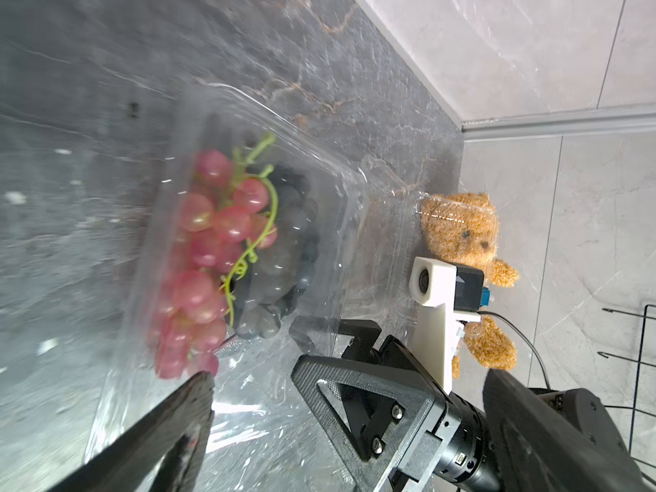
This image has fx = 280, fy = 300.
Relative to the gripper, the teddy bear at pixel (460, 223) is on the right.
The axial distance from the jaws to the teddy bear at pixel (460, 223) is 34 cm.
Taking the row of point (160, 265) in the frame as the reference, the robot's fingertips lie below it.
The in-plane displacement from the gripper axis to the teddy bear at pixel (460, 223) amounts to 18 cm right and 10 cm down.
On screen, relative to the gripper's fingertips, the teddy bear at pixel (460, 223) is higher.
